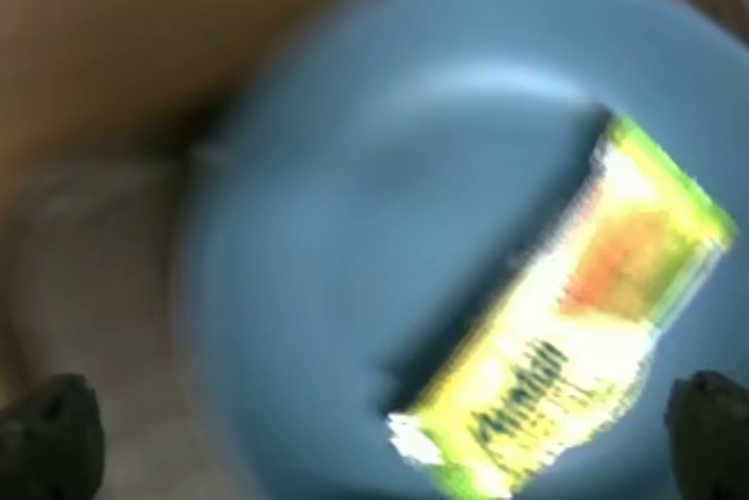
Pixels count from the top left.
Operator: After a horizontal flip (left swapped with right), which half of the image would the yellow-green snack wrapper be in, right or left? Return JSON.
Robot: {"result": "left"}
Operator: To close up the packing gap between the gripper and the yellow-green snack wrapper, which direction should the yellow-green snack wrapper be pushed, as seen from the camera, right or left? Return JSON.
Robot: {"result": "left"}
